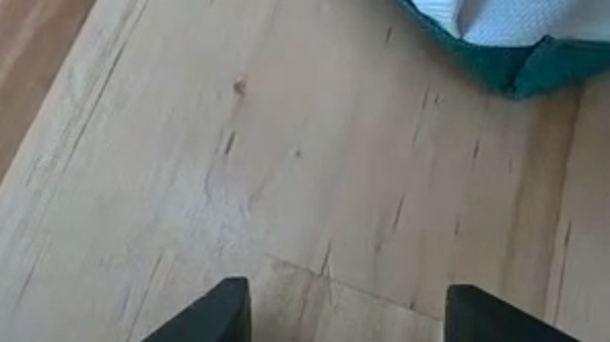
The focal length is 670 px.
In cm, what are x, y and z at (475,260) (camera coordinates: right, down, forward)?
(3.2, 1.7, 12.7)

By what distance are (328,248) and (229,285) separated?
0.081ft

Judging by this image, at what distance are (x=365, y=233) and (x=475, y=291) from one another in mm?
27

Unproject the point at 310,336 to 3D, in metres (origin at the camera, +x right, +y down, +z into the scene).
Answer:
(0.001, 0.029, 0.114)

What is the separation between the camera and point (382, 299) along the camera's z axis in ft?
0.392

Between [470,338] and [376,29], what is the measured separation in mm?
71

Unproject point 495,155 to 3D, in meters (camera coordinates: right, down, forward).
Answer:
(0.038, -0.003, 0.136)

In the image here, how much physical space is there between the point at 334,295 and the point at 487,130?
0.049 metres

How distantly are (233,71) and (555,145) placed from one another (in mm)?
69

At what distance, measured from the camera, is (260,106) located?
12.7 cm

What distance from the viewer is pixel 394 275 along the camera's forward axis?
0.122m

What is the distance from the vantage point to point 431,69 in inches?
5.50

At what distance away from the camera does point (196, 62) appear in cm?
12.7

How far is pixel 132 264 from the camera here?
11.0 cm

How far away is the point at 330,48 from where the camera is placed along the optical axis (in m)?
0.135

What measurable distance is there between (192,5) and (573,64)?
0.076 metres

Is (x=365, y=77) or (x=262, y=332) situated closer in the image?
(x=262, y=332)

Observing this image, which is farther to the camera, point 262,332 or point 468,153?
point 468,153

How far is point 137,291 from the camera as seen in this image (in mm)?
109

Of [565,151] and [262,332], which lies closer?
[262,332]

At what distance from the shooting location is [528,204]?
0.440 ft
